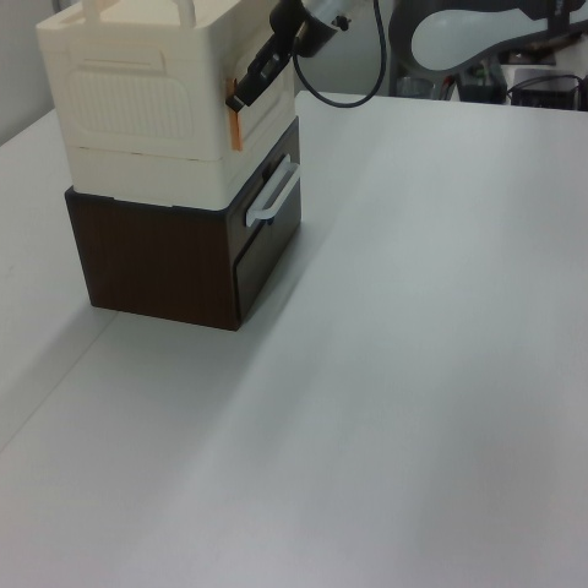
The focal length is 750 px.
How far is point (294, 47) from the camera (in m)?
0.88
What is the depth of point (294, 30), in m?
0.87
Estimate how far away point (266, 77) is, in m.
0.89
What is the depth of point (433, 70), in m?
0.78
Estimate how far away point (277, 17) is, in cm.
87.7
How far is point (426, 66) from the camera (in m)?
0.78
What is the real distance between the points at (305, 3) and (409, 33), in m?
0.14
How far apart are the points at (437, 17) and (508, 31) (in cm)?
7.5
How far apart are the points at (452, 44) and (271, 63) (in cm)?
23.1
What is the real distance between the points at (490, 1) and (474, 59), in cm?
6.0
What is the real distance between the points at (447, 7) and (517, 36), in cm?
8.1
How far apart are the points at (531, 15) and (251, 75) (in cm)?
31.7
